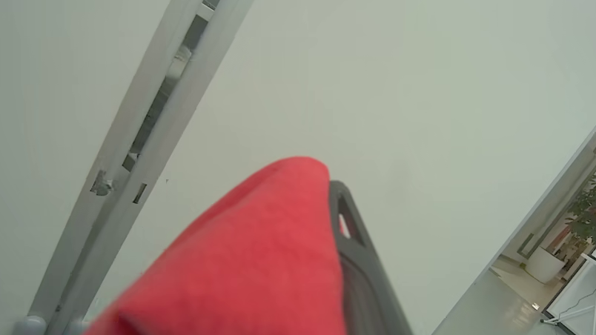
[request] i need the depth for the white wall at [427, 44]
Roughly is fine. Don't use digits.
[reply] Sixty-two centimetres.
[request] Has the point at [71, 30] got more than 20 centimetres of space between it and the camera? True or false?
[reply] True.
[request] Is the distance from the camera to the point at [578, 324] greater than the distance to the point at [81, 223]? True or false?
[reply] True.
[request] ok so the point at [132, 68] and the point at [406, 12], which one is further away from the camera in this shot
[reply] The point at [406, 12].
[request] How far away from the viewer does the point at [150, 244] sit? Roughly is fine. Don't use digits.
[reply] Fifty-nine centimetres.
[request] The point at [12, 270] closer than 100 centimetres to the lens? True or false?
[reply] True.
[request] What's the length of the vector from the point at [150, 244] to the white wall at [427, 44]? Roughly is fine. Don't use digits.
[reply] Fifty-eight centimetres.
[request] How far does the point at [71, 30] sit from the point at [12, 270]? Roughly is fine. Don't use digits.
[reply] Thirty-six centimetres.
